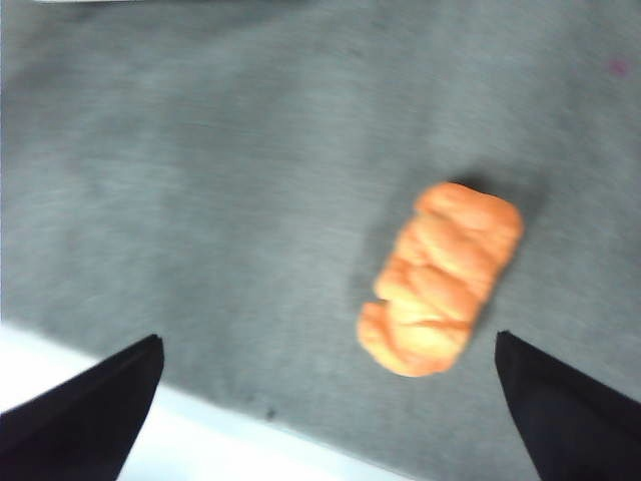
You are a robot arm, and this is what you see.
How far am I from the bread, measured at the fingertips?
(A) 12 cm (B) 6 cm
Answer: A
